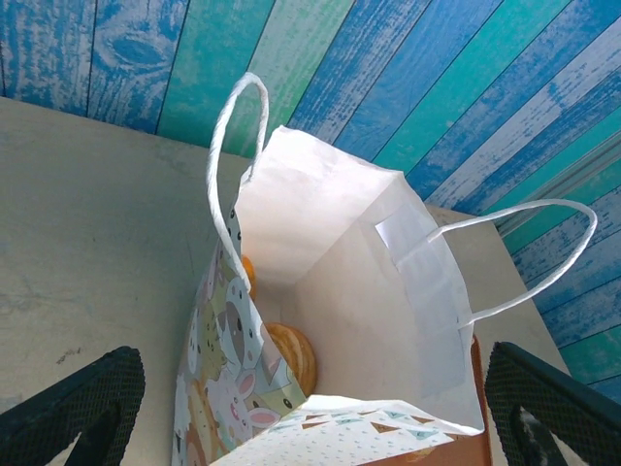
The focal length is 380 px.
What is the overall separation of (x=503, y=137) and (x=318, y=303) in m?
0.551

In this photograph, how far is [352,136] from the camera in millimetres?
670

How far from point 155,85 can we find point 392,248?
1.369 feet

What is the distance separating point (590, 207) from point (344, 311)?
2.419 ft

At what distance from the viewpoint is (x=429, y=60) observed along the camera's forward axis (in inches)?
22.51

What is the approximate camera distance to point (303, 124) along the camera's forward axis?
24.81 inches

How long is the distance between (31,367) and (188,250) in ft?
0.663

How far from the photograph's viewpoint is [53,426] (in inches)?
2.55

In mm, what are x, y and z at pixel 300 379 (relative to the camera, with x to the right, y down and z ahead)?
(-12, 145, 377)

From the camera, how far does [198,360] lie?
26.9 cm

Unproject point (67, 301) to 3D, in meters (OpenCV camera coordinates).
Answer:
(-0.253, 0.070, 0.387)

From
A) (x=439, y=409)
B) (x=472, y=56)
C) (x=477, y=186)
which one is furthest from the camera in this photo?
(x=477, y=186)

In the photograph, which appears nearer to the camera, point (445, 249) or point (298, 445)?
point (298, 445)

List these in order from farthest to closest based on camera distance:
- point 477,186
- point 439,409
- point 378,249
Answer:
point 477,186
point 378,249
point 439,409

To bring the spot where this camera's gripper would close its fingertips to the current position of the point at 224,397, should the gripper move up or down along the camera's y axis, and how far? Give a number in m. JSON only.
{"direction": "down", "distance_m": 0.066}

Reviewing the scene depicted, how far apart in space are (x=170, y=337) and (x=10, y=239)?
0.195 m

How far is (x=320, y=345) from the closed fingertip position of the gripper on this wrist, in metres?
0.313

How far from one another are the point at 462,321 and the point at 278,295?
11.00 inches

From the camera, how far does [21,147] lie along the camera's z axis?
0.458 metres

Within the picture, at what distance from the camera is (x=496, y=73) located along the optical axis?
0.609 meters

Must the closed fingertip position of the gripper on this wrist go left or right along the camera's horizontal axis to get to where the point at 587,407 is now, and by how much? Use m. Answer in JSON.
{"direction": "right", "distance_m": 0.045}

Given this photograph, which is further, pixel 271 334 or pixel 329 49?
pixel 329 49

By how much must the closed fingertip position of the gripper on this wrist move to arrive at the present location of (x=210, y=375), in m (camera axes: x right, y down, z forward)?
(-0.067, 0.059, 0.150)

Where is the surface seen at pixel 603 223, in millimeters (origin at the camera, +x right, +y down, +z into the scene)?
(611, -20, 787)

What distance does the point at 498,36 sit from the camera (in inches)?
21.92

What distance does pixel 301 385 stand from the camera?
376mm

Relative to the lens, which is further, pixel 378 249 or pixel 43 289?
pixel 43 289
